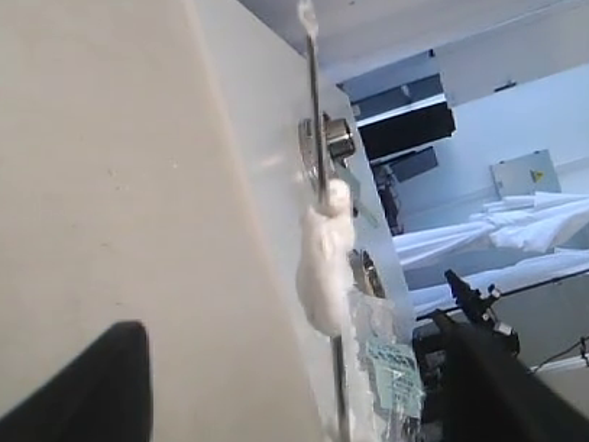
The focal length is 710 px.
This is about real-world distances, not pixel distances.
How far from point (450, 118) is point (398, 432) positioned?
4.677 metres

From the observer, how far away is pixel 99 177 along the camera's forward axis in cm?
50.6

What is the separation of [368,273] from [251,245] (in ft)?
1.861

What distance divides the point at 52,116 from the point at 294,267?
1.693ft

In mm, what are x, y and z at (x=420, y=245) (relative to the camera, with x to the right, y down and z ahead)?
(647, 125, 3670)

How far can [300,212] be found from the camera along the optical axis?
1.092 meters

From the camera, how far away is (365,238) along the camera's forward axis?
5.227ft

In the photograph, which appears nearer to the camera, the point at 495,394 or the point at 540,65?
the point at 495,394

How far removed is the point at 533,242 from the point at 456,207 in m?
2.129

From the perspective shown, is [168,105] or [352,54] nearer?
[168,105]

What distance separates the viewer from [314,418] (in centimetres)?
82.5

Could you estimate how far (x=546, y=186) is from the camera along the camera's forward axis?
5564 mm

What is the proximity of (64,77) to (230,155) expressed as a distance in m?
0.342

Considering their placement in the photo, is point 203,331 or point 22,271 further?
point 203,331

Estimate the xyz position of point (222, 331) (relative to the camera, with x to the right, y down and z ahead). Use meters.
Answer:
(-0.064, 0.097, 0.638)

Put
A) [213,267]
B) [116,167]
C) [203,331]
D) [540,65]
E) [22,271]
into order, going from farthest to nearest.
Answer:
[540,65], [213,267], [203,331], [116,167], [22,271]

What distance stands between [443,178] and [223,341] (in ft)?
17.263

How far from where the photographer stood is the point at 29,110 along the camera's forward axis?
1.466 ft

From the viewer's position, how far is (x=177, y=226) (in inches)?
24.24

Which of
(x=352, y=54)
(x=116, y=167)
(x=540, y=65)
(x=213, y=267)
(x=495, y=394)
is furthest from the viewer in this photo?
(x=540, y=65)

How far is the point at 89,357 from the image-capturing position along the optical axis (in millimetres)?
103

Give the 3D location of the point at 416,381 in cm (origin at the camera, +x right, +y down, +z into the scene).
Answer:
(18.2, 23.9, 108.3)

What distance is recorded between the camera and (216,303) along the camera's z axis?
2.124ft
